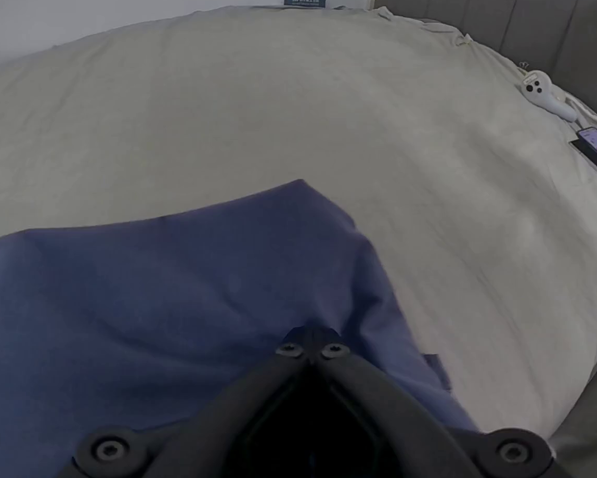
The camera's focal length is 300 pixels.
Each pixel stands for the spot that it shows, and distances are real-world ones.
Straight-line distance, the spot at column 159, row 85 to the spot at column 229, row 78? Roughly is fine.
About 9 cm.
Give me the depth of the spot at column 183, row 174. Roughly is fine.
About 21 cm.
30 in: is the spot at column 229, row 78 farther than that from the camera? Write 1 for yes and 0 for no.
0
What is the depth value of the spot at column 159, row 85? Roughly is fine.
About 31 cm.
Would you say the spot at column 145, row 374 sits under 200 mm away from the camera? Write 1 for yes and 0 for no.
1
